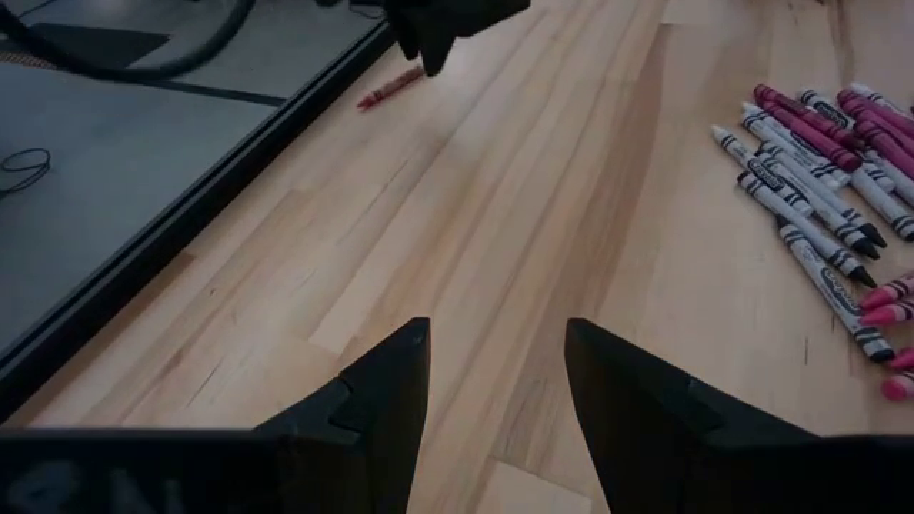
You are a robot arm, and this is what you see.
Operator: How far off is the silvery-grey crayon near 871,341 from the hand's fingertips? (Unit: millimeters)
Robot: It measures 196 millimeters.
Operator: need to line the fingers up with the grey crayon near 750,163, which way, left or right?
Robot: I'm going with right.
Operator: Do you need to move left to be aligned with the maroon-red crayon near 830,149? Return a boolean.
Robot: false
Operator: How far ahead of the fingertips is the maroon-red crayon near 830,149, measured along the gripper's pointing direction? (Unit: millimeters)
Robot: Roughly 184 millimeters ahead of the tips.
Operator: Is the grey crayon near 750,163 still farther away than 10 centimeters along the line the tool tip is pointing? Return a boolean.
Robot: true
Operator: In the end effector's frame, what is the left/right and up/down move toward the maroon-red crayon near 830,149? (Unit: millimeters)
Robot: It's 210 millimeters right and 25 millimeters up.
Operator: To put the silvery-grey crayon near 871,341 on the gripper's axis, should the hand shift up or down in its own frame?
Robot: Move down.
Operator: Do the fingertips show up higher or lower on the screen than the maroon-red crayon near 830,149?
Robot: In the shot, the fingertips appear lower than the maroon-red crayon near 830,149.
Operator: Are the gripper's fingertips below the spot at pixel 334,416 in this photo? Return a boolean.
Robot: False.
